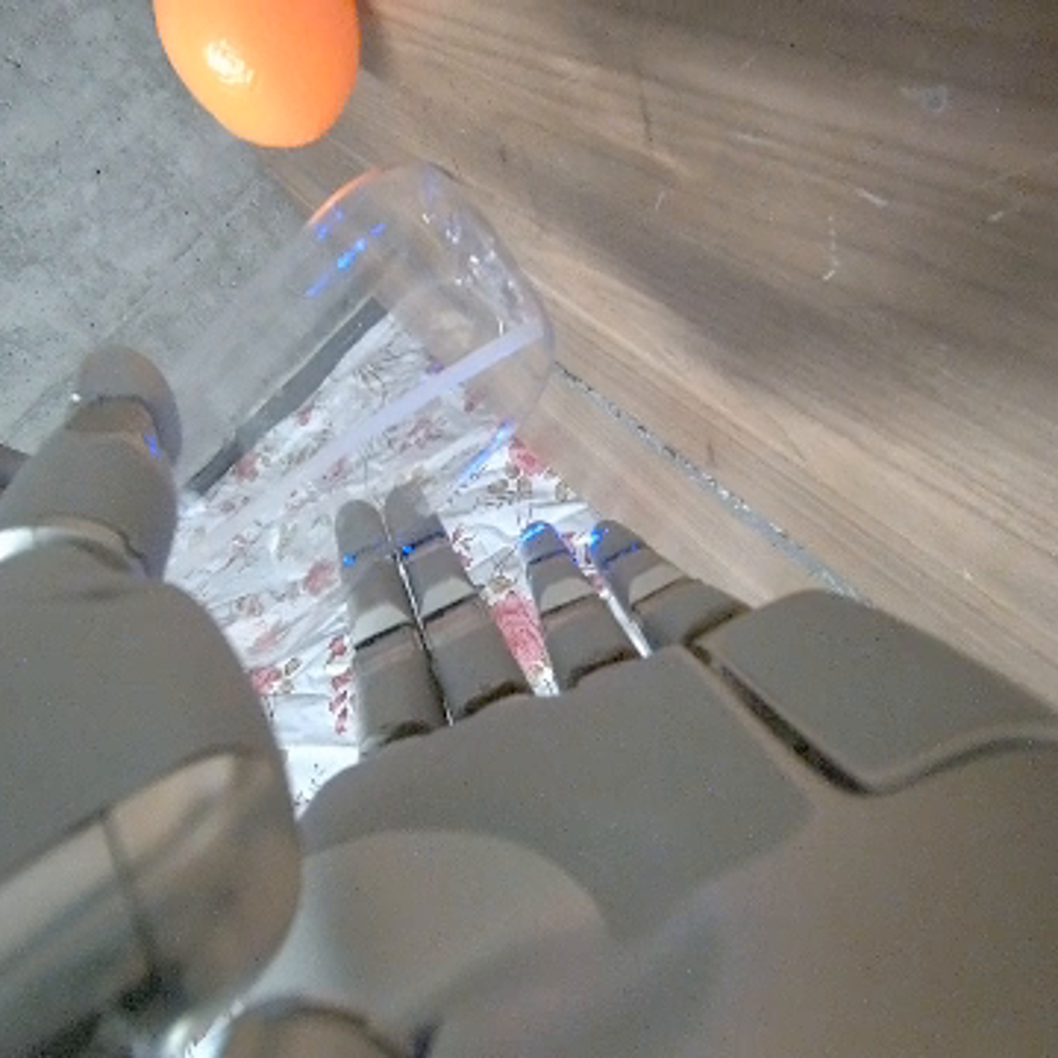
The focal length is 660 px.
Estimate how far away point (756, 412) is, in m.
0.24
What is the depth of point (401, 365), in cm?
13.9
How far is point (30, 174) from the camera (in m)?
0.71
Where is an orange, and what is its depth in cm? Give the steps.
Location: (265, 54)
Edge pixels: (177, 73), (354, 73)
Size in pixels = 354 - 177 = 177 px
True size ≈ 6.6 cm
Depth = focal length * true size / size in pixels = 660 * 6.6 / 177 = 24.6 cm
